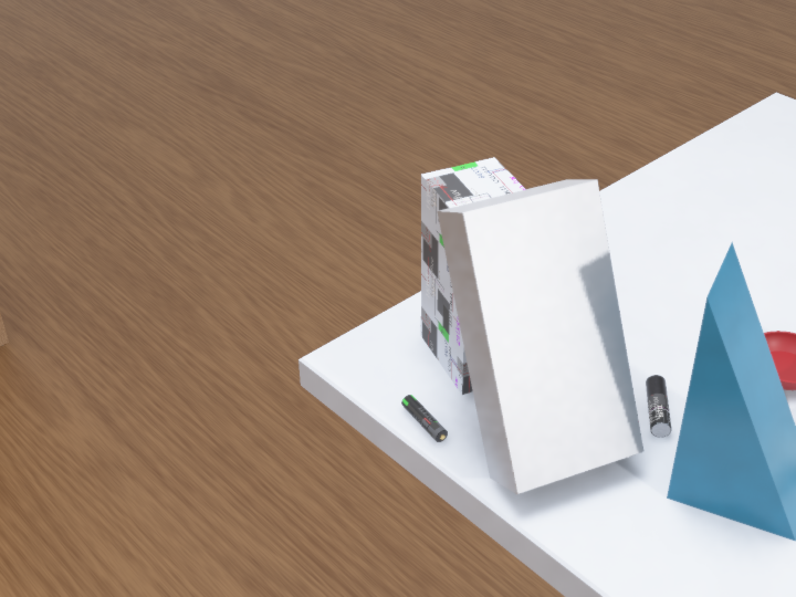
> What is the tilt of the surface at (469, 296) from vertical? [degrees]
roughly 0°
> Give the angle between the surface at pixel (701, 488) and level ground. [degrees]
roughly 90°
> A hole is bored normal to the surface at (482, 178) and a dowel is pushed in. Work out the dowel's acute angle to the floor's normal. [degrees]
roughly 0°
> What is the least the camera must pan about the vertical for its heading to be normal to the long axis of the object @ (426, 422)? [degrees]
roughly 58°
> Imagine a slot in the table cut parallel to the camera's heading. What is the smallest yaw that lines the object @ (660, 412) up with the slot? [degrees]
roughly 7°
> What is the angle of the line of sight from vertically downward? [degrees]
roughly 53°
